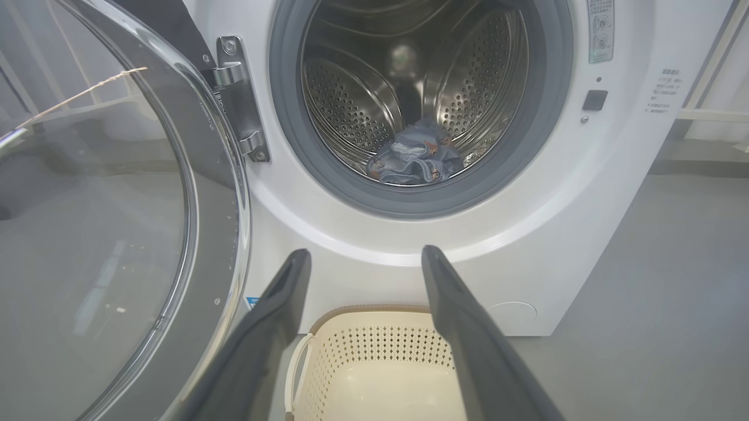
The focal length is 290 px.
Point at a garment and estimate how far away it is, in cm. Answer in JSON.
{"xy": [417, 159], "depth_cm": 47.8}
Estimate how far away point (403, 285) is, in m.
0.476
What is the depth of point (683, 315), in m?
0.591
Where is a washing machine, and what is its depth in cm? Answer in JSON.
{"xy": [188, 173], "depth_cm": 24.5}
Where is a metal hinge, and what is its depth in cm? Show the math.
Pixel: (232, 91)
Edge pixels: (221, 37), (249, 157)
Apparent size = sqrt((249 - 221)^2 + (157 - 37)^2) = 123 px
True size: about 13.3 cm
Depth = focal length * true size / apparent size = 290 * 13.3 / 123 = 31.4 cm
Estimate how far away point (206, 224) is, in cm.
26.9
